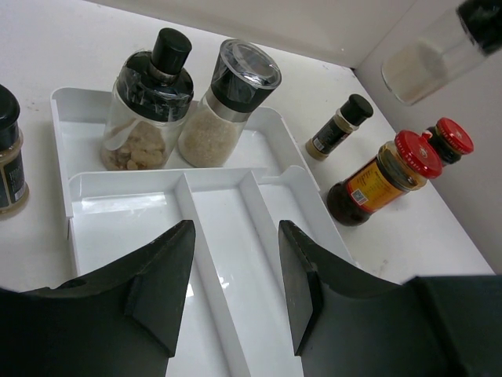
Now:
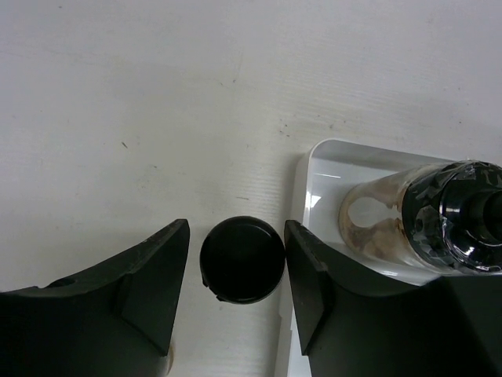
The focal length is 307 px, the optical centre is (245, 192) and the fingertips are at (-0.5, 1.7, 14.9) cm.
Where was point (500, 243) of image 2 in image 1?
[168, 74]
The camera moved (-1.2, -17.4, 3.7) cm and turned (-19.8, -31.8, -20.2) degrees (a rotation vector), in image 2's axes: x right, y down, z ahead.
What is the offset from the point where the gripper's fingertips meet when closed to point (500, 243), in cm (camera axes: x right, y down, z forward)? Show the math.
Same point in image 1: (168, 74)
Lens distortion: small
With the camera's turn undone = (168, 74) rotated by (19.8, 31.8, 20.2) degrees = (430, -80)
Parallax in y = -80 - 243 = -323 px
Pixels from centre = -80 - 192 = -272 px
Depth = (focal length * move down - pixels from centre * move ahead) / parallax = (307 * (-17.4) - (-272) * 3.7) / (-323) = (-5341.8 - (-1006.4)) / (-323) = -4335.4 / (-323) = 13.4 cm
Right of the camera: about 11.3 cm
Down from the camera: about 2.2 cm
From the fingertips = (right, down, depth) - fingertips = (11.3, 2.2, 13.4) - (-0.5, 1.7, 14.9) = (11.8, 0.5, -1.5) cm
Would the fingertips close on that exact spot? no
